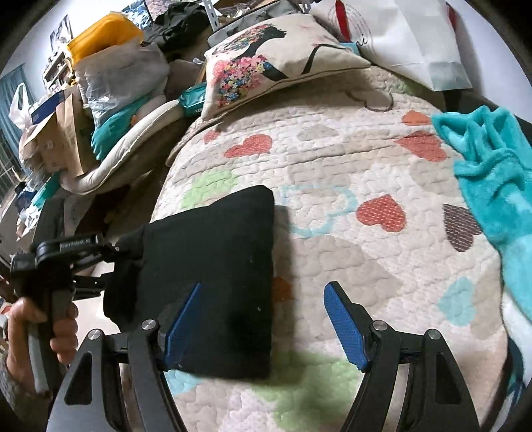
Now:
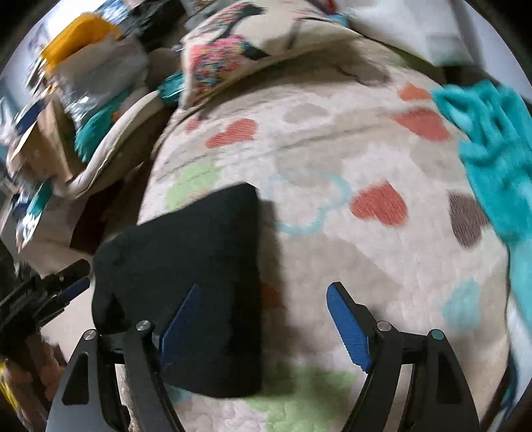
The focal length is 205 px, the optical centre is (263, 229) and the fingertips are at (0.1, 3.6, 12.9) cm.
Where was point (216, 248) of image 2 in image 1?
[232, 245]
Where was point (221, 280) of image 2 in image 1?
[234, 275]
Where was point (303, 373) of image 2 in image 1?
[313, 361]
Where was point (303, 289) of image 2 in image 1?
[313, 284]
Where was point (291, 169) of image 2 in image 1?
[303, 181]
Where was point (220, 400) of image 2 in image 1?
[228, 387]
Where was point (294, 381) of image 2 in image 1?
[304, 369]
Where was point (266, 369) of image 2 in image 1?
[276, 357]
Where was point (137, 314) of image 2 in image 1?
[150, 306]
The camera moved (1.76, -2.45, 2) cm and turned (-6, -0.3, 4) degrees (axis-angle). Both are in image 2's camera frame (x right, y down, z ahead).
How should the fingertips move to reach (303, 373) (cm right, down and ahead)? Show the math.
Same point in image 1: (313, 361)
Lens distortion: too large to triangulate
Depth by eye ≈ 13.8 cm
Right of the camera ≈ 3.4 cm
Down from the camera ≈ 12.1 cm
Offset = (right, down, depth) - fingertips = (3.4, 12.1, 13.8) - (0.1, 3.6, 12.9) = (3.3, 8.5, 0.9) cm
Between the fingers? no
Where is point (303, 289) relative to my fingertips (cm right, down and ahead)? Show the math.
Same point in image 1: (313, 284)
Lens distortion: small
Corrected for the turn = (313, 284) rotated by (6, 0.3, -4) degrees = (316, 258)
Disparity in y = 258 - 289 = -31 px
Pixels from centre = 258 - 229 = 29 px
Depth = (focal length · move down - pixels from centre · move ahead) / disparity = (205 · (-2.45) - 29 · 2) / (-31) = (-502.25 - 58) / (-31) = -560.25 / (-31) = 18.1 cm
Right of the camera ≈ 3.7 cm
Down from the camera ≈ 5.6 cm
Offset = (right, down, depth) - fingertips = (3.7, 5.6, 18.1) - (0.1, 3.6, 12.9) = (3.6, 2.0, 5.2) cm
Between the fingers? no
